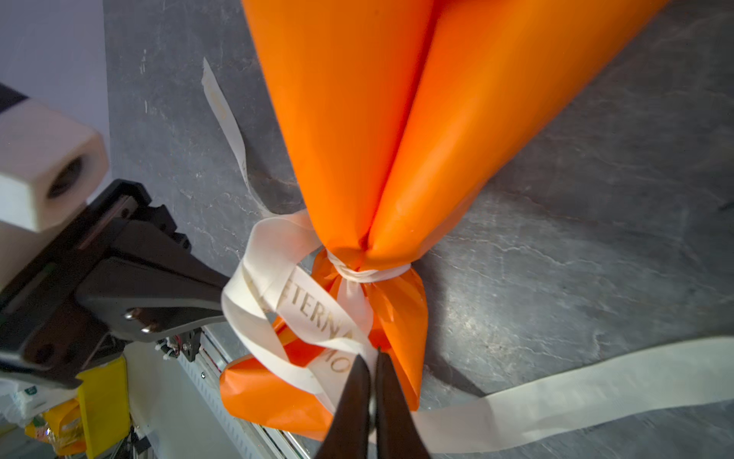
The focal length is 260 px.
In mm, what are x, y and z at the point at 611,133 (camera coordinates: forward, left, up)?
(120, -112, 38)

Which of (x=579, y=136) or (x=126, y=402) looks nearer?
(x=579, y=136)

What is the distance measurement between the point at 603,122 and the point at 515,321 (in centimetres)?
10.7

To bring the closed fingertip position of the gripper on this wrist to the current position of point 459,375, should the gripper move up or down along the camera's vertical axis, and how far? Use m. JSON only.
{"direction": "down", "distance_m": 0.050}

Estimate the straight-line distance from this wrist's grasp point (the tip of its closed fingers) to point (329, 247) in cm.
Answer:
5.7

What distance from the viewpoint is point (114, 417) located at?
2.167ft

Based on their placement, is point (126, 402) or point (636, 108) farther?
point (126, 402)

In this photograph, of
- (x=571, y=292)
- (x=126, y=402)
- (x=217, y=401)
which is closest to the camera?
(x=571, y=292)

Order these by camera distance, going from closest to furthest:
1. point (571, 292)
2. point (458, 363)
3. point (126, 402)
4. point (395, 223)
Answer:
1. point (395, 223)
2. point (571, 292)
3. point (458, 363)
4. point (126, 402)

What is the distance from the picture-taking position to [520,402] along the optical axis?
0.159 metres

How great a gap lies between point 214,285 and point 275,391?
0.254 feet

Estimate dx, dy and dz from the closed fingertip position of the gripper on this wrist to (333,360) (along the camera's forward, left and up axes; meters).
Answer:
(0.015, 0.015, -0.005)

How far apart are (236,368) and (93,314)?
78 mm

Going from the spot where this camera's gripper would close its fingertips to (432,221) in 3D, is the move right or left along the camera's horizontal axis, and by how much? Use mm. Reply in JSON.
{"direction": "right", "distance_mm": 26}

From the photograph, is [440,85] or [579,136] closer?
[440,85]

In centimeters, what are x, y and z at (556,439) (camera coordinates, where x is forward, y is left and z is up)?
(15.1, -10.9, -12.1)

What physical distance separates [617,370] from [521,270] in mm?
62

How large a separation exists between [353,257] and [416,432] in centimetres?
8.3

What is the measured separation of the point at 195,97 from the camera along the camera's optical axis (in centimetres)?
30.6

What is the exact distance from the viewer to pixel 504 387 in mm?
163

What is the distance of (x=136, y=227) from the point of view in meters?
0.147

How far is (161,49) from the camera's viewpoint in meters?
0.334

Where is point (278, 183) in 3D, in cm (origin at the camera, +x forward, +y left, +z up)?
(24.9, 8.9, 3.4)

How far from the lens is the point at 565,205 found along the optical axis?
0.437ft

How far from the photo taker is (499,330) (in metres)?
0.160

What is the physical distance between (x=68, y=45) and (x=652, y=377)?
765 millimetres

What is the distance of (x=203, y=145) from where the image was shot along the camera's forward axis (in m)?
0.313
